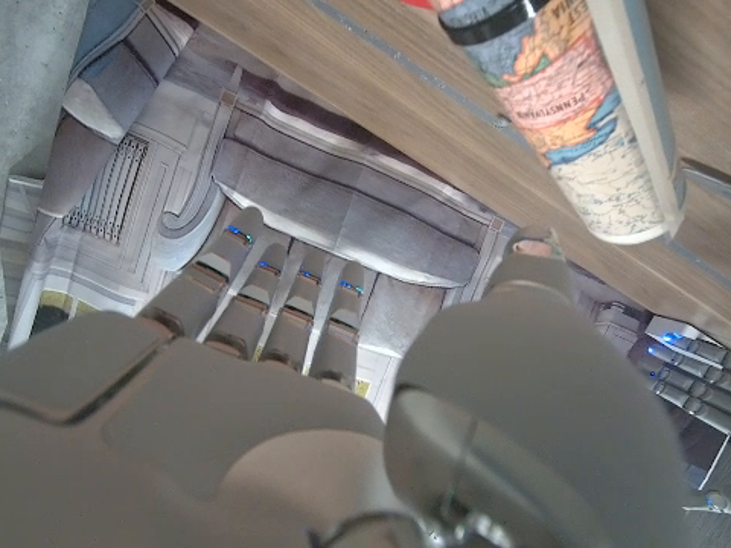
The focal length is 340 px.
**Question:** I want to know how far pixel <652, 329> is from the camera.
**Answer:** ~83.2 cm

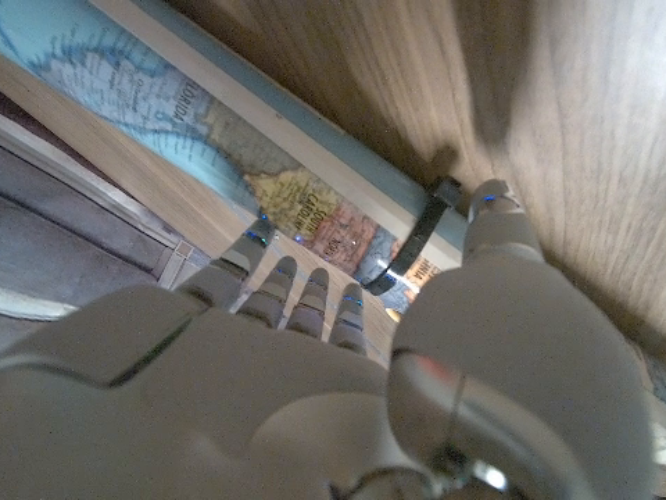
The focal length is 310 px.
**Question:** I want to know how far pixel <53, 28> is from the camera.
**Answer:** ~14.4 cm

